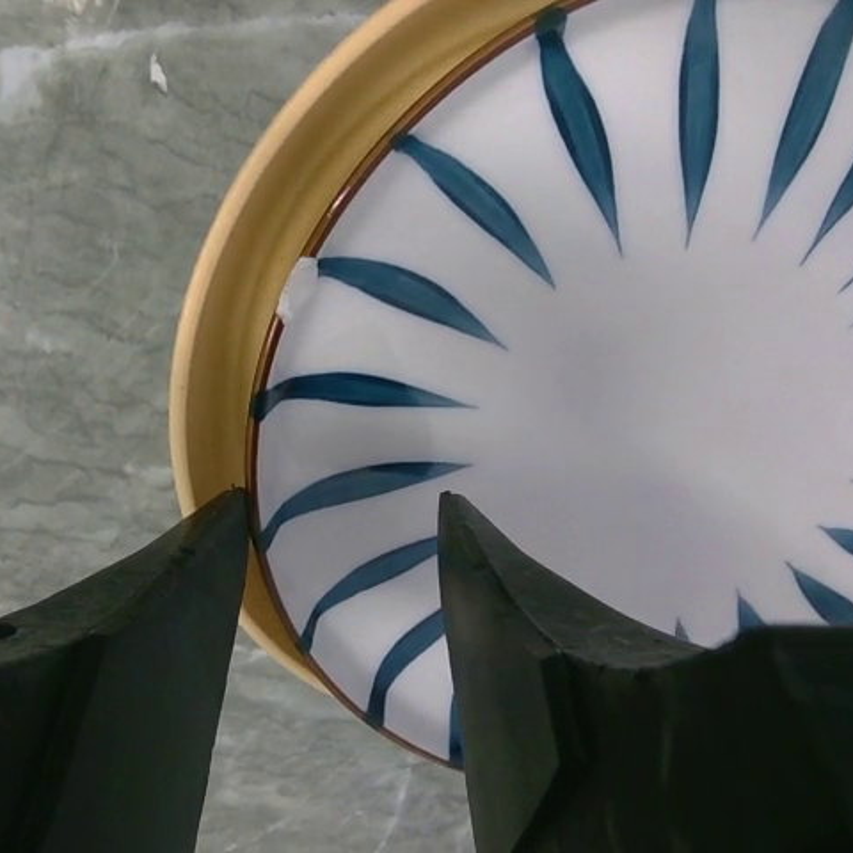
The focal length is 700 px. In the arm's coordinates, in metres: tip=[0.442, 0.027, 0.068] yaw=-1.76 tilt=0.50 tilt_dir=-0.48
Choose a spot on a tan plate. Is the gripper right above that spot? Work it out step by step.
Tan plate: pixel (416, 45)
Spot straight below the gripper: (332, 476)
Offset right in the image ~ 0.016 m
Offset up in the image ~ 0.089 m
Image right, in the arm's axes = (cos(yaw), sin(yaw)) = (cos(-1.76), sin(-1.76)) = (-0.188, -0.982)
Image up, in the arm's axes = (-sin(yaw), cos(yaw)) = (0.982, -0.188)
Move = offset right * image right + offset up * image up = 0.016 * (-0.188, -0.982) + 0.089 * (0.982, -0.188) = (0.084, -0.032) m
Target = tip + move = (0.442, 0.027) + (0.084, -0.032) = (0.526, -0.005) m
Distance to move = sqrt(0.084**2 + (-0.032)**2) = 0.090 m
Lined up (within 0.02 m)? 0.090 >= 0.02, so no
